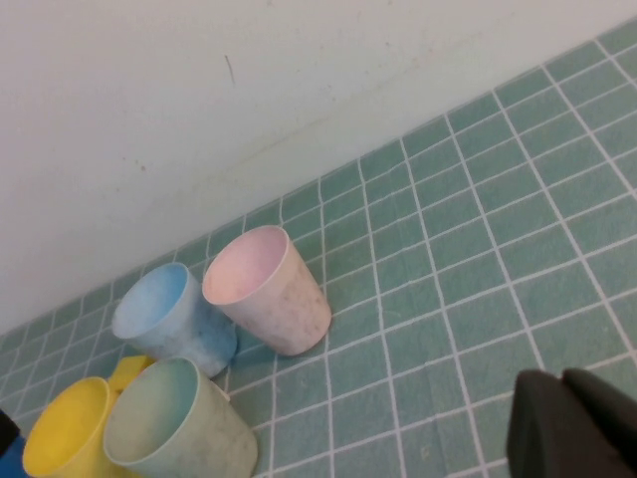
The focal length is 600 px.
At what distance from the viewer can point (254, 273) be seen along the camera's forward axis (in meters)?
0.473

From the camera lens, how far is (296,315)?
1.409 ft

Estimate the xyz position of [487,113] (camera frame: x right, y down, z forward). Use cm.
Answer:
(15.6, -11.8, 53.5)

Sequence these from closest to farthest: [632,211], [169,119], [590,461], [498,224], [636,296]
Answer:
1. [590,461]
2. [636,296]
3. [632,211]
4. [498,224]
5. [169,119]

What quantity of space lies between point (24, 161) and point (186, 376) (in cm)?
33.7

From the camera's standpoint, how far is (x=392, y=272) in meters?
0.462

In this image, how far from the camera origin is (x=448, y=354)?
38.6cm

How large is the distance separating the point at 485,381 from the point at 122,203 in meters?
0.434

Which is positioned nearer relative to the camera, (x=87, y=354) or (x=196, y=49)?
(x=196, y=49)

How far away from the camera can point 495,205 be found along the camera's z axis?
45.2cm

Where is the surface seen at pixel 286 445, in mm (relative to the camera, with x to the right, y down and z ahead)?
(-17, 134, 406)

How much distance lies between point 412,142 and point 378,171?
0.138 feet

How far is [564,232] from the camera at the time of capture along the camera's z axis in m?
0.403

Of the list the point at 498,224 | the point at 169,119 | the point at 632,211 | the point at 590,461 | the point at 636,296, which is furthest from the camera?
the point at 169,119

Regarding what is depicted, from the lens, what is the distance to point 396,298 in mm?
442

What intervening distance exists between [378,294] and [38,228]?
414 millimetres

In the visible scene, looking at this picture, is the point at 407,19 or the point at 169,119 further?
the point at 169,119

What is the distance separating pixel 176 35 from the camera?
1.731ft

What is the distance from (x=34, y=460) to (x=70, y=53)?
0.343 metres

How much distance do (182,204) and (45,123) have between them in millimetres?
151

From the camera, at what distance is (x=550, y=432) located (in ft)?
0.289

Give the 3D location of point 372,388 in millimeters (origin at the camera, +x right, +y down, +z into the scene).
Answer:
(41, 94, 399)

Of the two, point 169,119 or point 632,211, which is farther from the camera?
point 169,119
